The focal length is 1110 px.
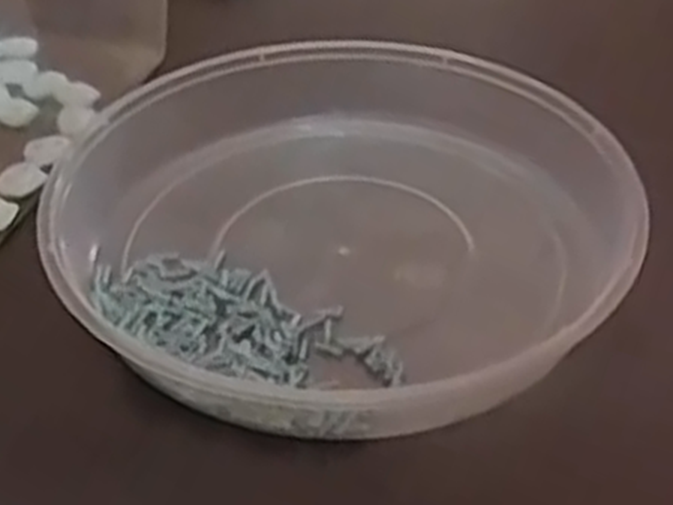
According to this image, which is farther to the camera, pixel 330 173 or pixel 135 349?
pixel 330 173

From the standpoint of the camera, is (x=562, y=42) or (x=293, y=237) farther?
(x=562, y=42)

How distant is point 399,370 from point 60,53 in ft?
1.077

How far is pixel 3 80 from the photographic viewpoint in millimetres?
584

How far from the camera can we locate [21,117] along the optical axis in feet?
1.803

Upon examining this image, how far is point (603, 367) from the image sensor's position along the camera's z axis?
1.332ft

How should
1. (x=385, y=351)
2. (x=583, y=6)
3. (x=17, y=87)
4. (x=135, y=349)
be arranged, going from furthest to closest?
(x=583, y=6)
(x=17, y=87)
(x=385, y=351)
(x=135, y=349)

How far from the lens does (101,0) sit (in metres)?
0.659

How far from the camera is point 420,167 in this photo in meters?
0.519

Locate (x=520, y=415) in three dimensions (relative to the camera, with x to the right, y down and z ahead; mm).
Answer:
(65, 57, 390)

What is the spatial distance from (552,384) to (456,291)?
0.210 feet

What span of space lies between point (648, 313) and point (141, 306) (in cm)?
19.5

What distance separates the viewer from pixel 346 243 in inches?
18.62

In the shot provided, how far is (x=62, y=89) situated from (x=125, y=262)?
0.491 feet

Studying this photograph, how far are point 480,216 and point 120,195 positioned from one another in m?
0.156

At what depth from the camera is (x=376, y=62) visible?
0.542 meters

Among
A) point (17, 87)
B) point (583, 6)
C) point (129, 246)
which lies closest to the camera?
point (129, 246)

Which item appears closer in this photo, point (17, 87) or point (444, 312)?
point (444, 312)

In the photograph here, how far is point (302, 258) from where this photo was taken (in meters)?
0.465

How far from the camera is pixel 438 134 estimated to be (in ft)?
1.763

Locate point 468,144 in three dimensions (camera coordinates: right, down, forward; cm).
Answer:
(6.3, -5.2, 52.9)

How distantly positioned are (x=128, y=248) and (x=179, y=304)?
0.128ft

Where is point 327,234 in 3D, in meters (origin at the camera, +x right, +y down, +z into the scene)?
(-0.004, -0.008, 0.478)
